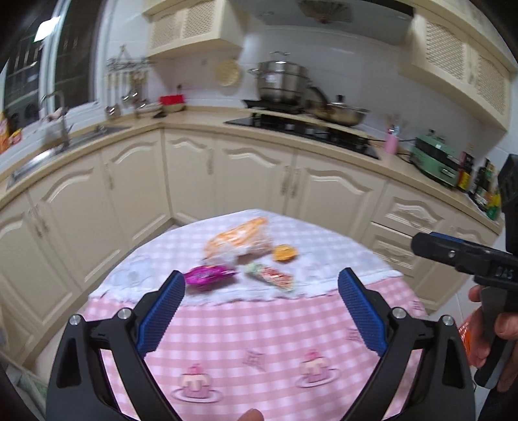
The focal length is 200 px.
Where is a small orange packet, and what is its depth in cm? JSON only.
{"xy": [285, 253], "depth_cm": 34.1}
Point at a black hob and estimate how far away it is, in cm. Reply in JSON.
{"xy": [304, 129], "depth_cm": 83.5}
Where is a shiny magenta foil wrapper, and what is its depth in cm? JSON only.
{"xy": [207, 275], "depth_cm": 25.9}
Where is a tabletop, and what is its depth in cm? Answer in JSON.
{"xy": [259, 330], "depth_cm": 23.1}
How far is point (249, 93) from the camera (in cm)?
125.7
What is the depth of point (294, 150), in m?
0.794
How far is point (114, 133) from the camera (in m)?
0.778
